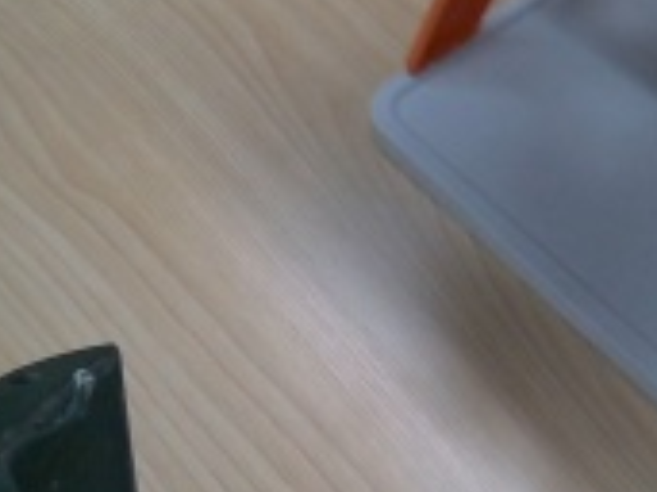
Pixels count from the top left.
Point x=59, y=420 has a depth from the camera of 0.08 m.
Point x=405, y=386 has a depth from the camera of 0.31 m.
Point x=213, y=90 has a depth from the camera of 0.41 m.
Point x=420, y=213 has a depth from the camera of 0.35 m.
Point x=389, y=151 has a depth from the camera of 0.36 m.
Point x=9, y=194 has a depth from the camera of 0.39 m.
